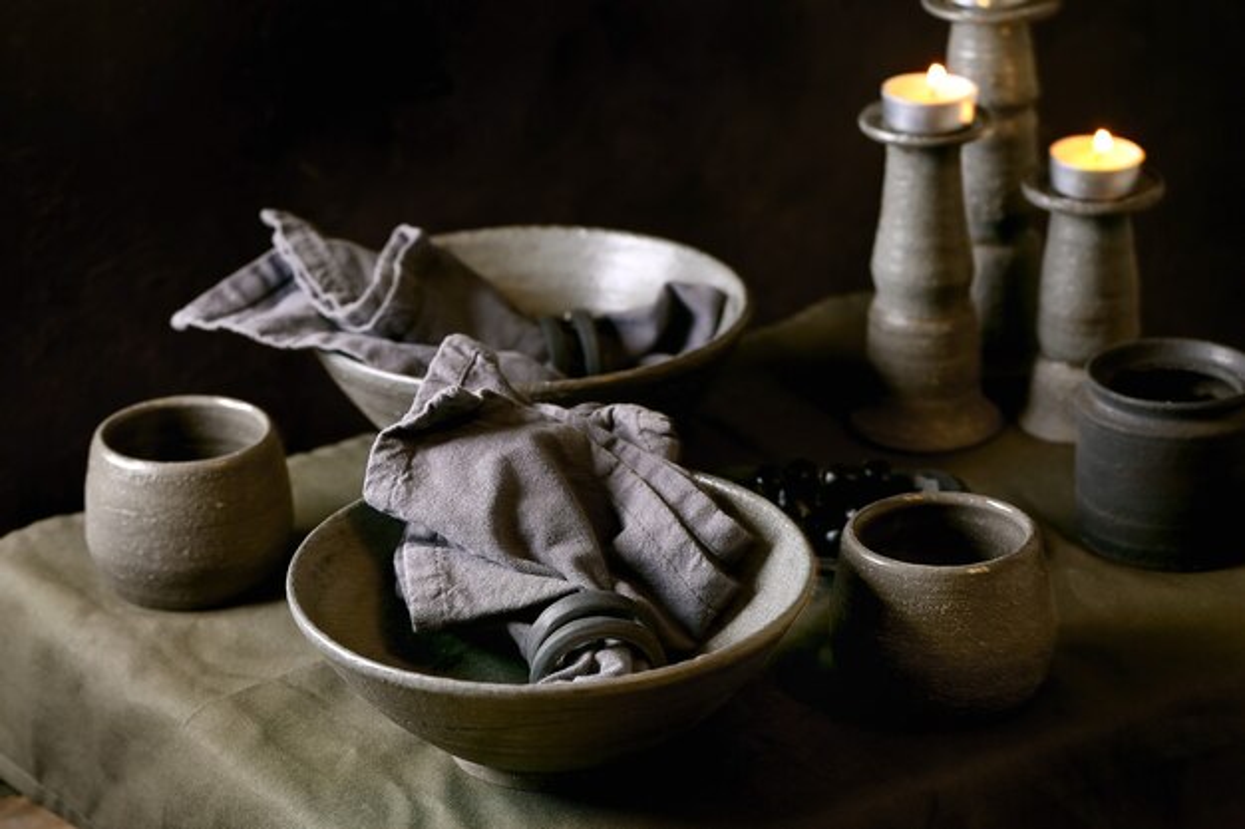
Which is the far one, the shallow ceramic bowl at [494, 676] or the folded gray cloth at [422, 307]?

the folded gray cloth

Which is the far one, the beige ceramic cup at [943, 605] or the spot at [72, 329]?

the spot at [72, 329]

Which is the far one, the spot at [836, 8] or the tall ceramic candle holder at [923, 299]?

the spot at [836, 8]

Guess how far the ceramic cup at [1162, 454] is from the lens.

about 106.3 centimetres

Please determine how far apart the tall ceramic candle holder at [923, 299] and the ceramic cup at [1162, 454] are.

about 15.7 centimetres

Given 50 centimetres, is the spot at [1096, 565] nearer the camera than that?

no

